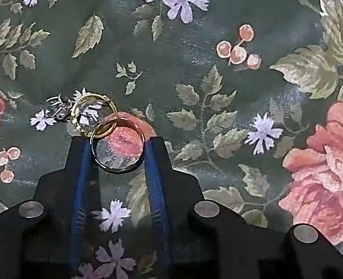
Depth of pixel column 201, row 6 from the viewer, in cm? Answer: Pixel column 201, row 6 is at a depth of 11.9 cm.
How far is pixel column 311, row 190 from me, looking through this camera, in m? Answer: The camera is separated from pixel column 311, row 190 by 0.119 m.
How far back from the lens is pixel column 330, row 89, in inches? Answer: Pixel column 330, row 89 appears at a camera distance of 4.8 in.
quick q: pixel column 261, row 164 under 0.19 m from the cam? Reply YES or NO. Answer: YES
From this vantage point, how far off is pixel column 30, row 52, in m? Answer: Pixel column 30, row 52 lies at roughly 0.128 m from the camera.
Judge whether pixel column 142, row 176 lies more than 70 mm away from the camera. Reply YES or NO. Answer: YES
